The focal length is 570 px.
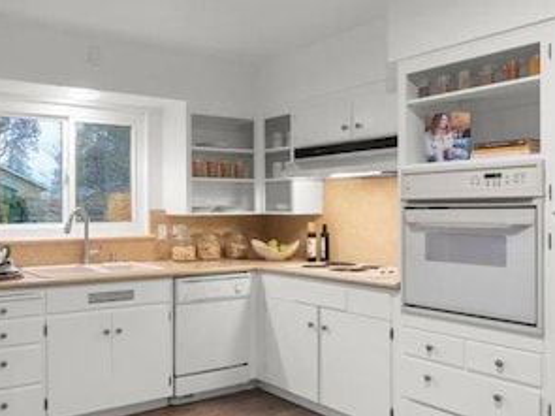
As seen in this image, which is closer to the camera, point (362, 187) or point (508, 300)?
point (508, 300)

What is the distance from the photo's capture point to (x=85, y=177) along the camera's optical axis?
13.2 ft

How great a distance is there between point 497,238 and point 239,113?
7.51 ft

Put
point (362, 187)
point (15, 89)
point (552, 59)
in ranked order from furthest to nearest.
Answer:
point (362, 187) → point (15, 89) → point (552, 59)

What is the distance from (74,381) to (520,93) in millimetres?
2789

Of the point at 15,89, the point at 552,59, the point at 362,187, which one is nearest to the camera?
the point at 552,59

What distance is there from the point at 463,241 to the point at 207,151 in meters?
2.15

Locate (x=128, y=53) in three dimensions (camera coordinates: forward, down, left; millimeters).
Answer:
(3744, -1047, 1015)

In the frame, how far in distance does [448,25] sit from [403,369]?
5.66 ft

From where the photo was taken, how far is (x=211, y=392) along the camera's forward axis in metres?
3.86

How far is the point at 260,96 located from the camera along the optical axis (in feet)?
14.9

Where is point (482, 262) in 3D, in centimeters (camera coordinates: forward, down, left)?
(283, 25, -90)

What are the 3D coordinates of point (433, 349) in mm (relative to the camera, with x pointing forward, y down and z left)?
(3010, 699, -736)

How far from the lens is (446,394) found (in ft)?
9.66

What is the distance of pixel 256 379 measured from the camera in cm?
406

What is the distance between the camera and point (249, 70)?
4552 mm

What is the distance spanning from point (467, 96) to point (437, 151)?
11.3 inches

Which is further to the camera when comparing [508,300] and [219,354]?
[219,354]

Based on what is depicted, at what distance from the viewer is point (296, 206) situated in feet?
14.2

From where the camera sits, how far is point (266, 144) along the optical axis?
460cm

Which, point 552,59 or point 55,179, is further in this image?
point 55,179

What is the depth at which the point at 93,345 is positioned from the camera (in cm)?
322

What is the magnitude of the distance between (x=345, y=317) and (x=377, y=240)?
2.53 feet
